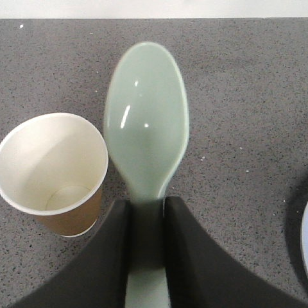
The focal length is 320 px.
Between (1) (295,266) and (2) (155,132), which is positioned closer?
(2) (155,132)

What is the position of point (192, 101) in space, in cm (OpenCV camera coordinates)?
(5.3, -7.3, 44.0)

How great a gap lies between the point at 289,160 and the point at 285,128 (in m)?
0.050

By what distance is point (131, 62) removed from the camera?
14.0 centimetres

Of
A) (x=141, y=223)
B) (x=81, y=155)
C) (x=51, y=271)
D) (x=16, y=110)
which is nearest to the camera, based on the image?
(x=141, y=223)

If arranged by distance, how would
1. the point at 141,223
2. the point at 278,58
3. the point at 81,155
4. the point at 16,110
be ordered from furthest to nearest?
the point at 278,58
the point at 16,110
the point at 81,155
the point at 141,223

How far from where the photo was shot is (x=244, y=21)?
527 mm

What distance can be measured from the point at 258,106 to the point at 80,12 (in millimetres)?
317

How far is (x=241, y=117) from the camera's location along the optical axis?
43.2 cm

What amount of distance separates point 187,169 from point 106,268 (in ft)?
1.049

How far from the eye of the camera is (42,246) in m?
0.337

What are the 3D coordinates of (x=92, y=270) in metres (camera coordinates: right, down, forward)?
(-0.014, 0.026, 0.073)

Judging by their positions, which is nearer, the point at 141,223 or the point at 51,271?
the point at 141,223

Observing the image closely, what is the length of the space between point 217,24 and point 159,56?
42.8 cm

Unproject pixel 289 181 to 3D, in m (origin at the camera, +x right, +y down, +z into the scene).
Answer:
(0.161, 0.033, 0.385)

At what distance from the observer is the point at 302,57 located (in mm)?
496

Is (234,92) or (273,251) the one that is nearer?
(273,251)

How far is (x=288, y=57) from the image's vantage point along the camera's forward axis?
0.494m

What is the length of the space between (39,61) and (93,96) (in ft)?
0.342

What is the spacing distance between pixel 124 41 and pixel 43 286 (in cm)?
46.5

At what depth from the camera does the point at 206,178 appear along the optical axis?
0.385 metres

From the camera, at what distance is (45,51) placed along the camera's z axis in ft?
1.528

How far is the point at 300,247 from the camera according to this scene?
346mm
